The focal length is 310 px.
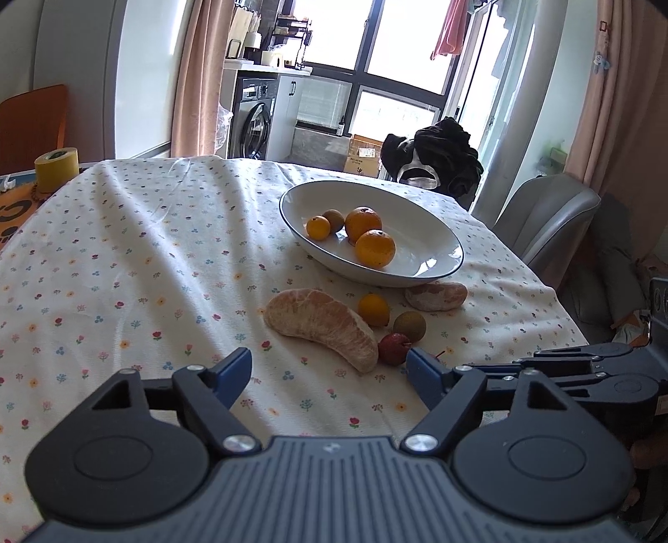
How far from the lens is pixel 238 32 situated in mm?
1229

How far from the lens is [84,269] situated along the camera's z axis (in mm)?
217

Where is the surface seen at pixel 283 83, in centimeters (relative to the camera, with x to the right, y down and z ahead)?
(-33.8, -141.6, 191.4)

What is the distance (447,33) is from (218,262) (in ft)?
7.116

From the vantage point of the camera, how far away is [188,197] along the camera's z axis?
0.360 m

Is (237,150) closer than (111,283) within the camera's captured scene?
No

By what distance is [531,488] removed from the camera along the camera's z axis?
3.8 cm

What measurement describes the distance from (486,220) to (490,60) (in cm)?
133.7

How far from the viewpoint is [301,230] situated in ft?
1.061

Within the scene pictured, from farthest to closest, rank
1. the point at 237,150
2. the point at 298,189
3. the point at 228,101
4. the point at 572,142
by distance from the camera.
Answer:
the point at 237,150
the point at 228,101
the point at 572,142
the point at 298,189

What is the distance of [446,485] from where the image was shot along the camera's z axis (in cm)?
4.4

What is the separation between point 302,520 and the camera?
0.038 meters

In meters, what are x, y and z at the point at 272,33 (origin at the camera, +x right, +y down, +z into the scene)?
(-0.515, -2.183, 2.087)

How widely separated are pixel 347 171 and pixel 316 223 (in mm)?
2299

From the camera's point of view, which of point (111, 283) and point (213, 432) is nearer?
point (213, 432)

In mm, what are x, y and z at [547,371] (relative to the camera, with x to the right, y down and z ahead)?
(159, 68, 179)

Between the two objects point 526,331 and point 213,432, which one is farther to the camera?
point 526,331

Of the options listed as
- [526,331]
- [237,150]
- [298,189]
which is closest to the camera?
[526,331]

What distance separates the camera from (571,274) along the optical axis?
110.6 cm

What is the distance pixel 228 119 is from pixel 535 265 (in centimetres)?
145.1

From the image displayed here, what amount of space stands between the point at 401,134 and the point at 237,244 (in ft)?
9.070

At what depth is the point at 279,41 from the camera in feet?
6.918

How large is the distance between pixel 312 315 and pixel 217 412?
15.9 cm
